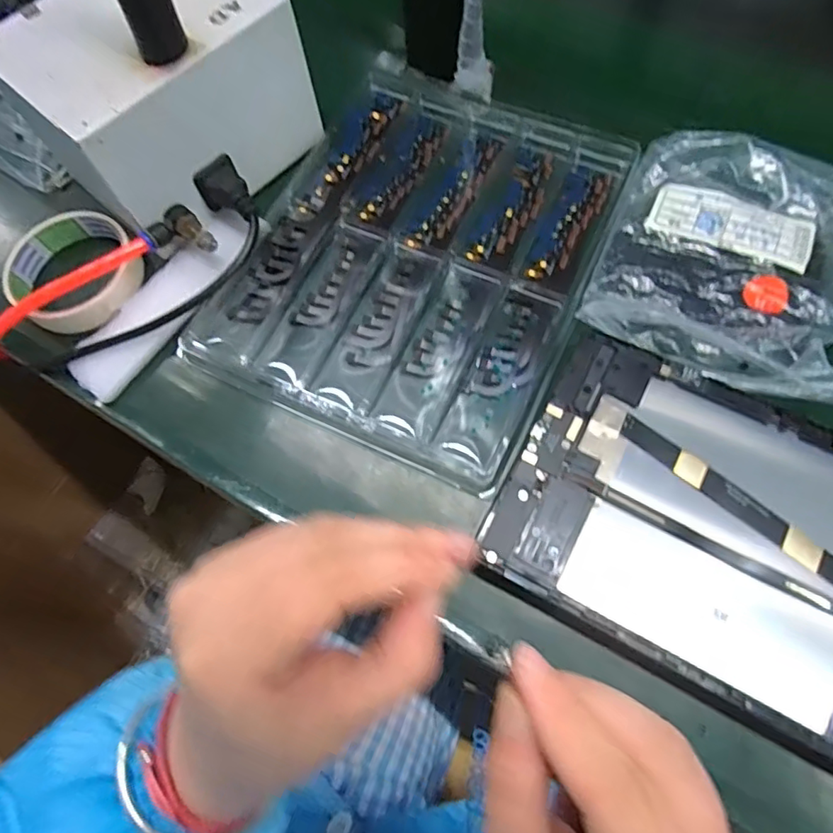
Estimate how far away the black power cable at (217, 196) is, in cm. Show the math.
Opposite edges: (230, 159), (45, 374)
Actual span ≈ 18.2 cm
Span in the image = √((230 - 45)² + (374 - 159)²) = 284 px
Focal length ≈ 560 px
Distance = focal length · actual span / span in the image = 560 · 18.2 / 284 = 35.9 cm
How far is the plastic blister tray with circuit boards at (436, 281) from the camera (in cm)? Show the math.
Opposite edges: (502, 104), (355, 438)
Actual span ≈ 24.8 cm
Span in the image = √((502 - 355)² + (438 - 104)²) = 365 px
Distance = focal length · actual span / span in the image = 560 · 24.8 / 365 = 38.0 cm
